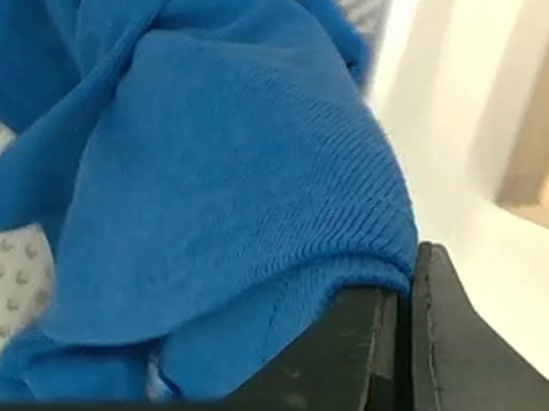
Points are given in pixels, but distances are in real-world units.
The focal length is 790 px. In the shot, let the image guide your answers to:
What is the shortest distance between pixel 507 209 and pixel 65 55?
22.3cm

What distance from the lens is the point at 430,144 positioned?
15.67 inches

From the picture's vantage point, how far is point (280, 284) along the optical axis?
0.474 ft

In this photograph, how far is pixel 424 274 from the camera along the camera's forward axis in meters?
0.12

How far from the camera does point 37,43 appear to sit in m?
0.36

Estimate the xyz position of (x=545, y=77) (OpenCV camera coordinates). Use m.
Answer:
(0.141, -0.066, 0.395)

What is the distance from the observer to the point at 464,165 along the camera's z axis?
400 millimetres

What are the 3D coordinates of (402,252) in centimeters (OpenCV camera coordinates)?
(2.1, 0.8, 13.1)

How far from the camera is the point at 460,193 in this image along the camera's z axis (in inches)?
15.70

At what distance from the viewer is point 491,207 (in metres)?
0.40

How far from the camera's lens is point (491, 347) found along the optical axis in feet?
0.30

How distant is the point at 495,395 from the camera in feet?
0.26

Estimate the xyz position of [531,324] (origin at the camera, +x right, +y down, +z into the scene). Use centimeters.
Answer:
(13.4, 6.3, 40.1)

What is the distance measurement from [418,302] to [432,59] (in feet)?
1.01
